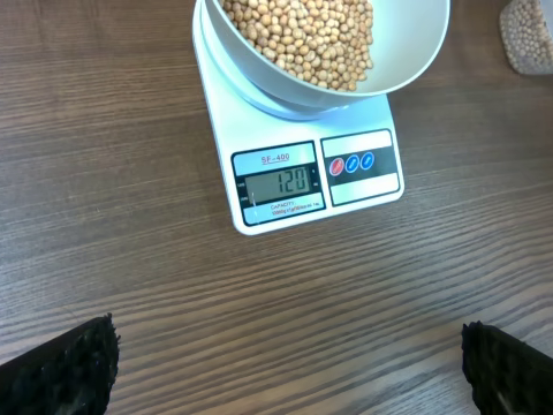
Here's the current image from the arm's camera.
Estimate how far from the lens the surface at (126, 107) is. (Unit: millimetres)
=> 280 millimetres
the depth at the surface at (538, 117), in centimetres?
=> 39.5 centimetres
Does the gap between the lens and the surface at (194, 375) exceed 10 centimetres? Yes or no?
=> yes
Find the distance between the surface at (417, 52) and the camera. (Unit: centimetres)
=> 25.1 centimetres
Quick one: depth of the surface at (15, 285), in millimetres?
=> 248 millimetres
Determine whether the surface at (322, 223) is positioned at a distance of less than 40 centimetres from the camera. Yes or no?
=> yes
